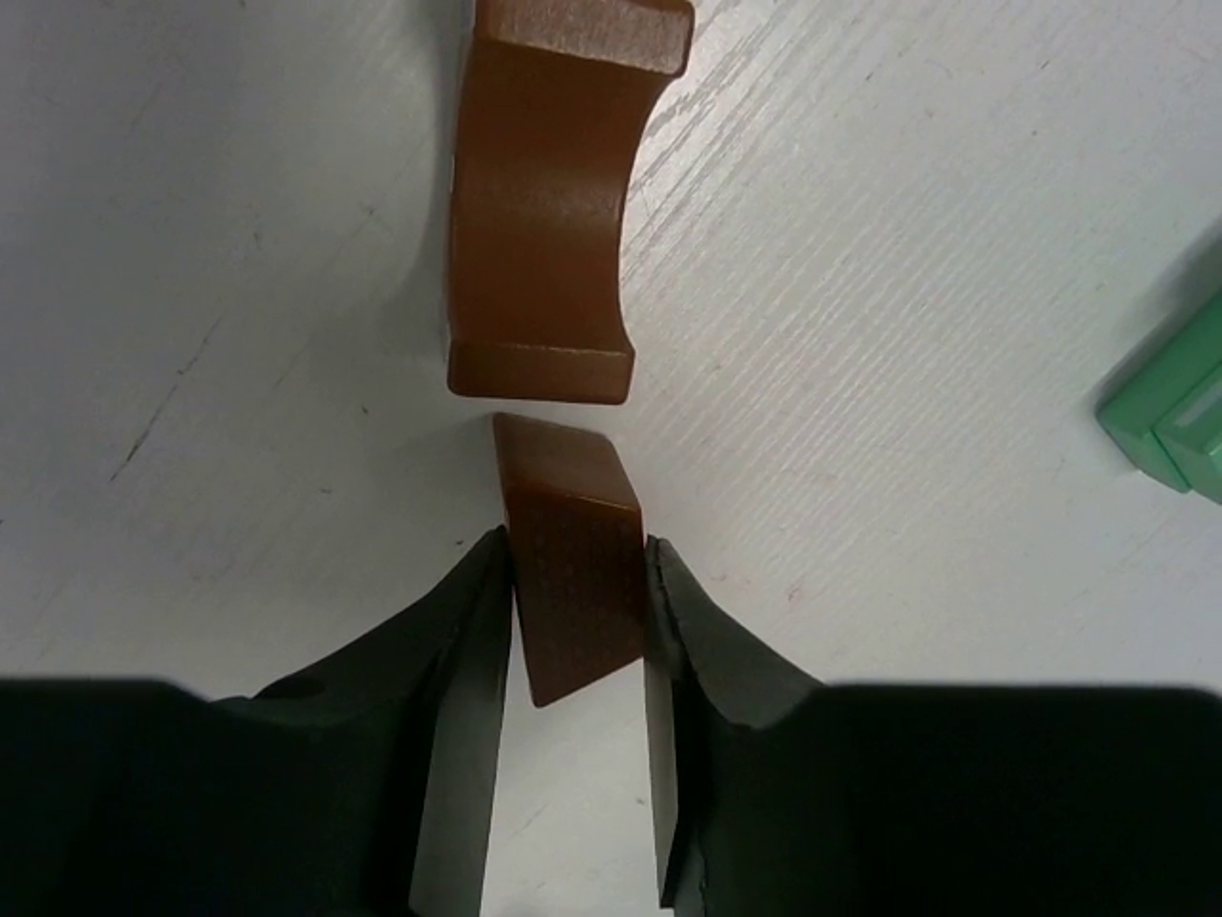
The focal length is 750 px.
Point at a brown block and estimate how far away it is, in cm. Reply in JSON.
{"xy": [569, 501], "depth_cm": 13.1}
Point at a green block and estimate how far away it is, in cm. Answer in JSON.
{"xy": [1131, 415], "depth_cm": 18.0}
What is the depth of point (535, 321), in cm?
11.6
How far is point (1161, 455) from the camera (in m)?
0.181
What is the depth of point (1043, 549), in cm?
20.6
